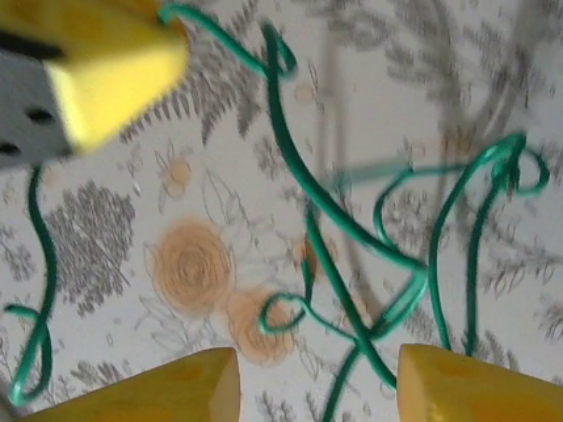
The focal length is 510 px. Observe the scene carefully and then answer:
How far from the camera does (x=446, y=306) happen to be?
0.185 meters

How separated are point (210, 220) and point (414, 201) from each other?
3.47 inches

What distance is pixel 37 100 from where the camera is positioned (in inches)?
4.68

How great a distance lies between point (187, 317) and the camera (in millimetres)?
230

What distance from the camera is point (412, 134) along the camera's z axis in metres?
0.190

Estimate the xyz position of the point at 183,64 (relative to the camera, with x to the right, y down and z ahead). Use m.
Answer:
(-0.027, -0.040, 0.141)

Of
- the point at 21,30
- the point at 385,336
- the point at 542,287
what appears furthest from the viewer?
the point at 385,336

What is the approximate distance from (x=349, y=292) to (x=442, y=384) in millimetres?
125

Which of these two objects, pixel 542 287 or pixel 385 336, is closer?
pixel 542 287

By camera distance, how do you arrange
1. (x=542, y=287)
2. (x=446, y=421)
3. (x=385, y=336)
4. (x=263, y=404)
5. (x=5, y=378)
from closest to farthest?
1. (x=446, y=421)
2. (x=542, y=287)
3. (x=385, y=336)
4. (x=263, y=404)
5. (x=5, y=378)

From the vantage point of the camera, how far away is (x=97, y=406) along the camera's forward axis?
73 mm

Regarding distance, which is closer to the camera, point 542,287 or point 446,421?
point 446,421

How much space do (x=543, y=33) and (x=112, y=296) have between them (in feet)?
0.699

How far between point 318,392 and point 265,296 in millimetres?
43

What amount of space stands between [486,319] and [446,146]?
63 millimetres

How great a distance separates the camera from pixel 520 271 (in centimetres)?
17.4

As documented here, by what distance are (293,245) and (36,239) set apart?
0.141m

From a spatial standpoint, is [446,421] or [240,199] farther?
[240,199]

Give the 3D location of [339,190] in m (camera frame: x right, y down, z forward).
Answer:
(0.023, -0.008, 0.201)

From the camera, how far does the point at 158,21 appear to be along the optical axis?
13.2 centimetres

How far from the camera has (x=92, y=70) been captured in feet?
0.384

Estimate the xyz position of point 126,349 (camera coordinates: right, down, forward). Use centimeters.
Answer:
(-7.0, 6.3, 24.3)

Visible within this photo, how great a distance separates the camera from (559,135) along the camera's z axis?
0.554ft
